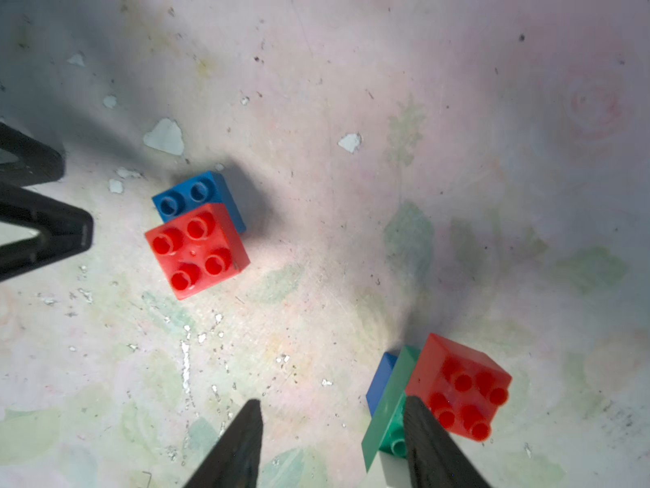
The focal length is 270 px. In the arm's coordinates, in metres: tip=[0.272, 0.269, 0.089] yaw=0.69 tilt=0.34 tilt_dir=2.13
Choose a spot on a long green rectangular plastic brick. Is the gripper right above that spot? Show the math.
Long green rectangular plastic brick: at (383, 438)
Where the gripper would land: (321, 320)
Gap right in the image ~ 0.031 m
Gap up in the image ~ -0.045 m
Image right, in the arm's axes = (cos(yaw), sin(yaw)) = (cos(0.69), sin(0.69)) = (0.771, 0.637)
Image up, in the arm's axes = (-sin(yaw), cos(yaw)) = (-0.637, 0.771)
Move = gap right * image right + gap up * image up = 0.031 * (0.771, 0.637) + (-0.045) * (-0.637, 0.771) = (0.053, -0.015) m
Target = tip + move = (0.272, 0.269) + (0.053, -0.015) = (0.325, 0.254) m
Distance to move = sqrt(0.053**2 + (-0.015)**2) = 0.055 m
Lined up (within 0.02 m)? 0.055 >= 0.02, so no
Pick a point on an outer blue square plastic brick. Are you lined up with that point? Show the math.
Outer blue square plastic brick: at (375, 392)
Where the gripper would land: (321, 320)
Gap right in the image ~ 0.033 m
Gap up in the image ~ -0.040 m
Image right, in the arm's axes = (cos(yaw), sin(yaw)) = (cos(0.69), sin(0.69)) = (0.771, 0.637)
Image up, in the arm's axes = (-sin(yaw), cos(yaw)) = (-0.637, 0.771)
Move = gap right * image right + gap up * image up = 0.033 * (0.771, 0.637) + (-0.040) * (-0.637, 0.771) = (0.051, -0.010) m
Target = tip + move = (0.272, 0.269) + (0.051, -0.010) = (0.323, 0.259) m
Distance to move = sqrt(0.051**2 + (-0.010)**2) = 0.052 m
Lined up (within 0.02 m)? 0.052 >= 0.02, so no
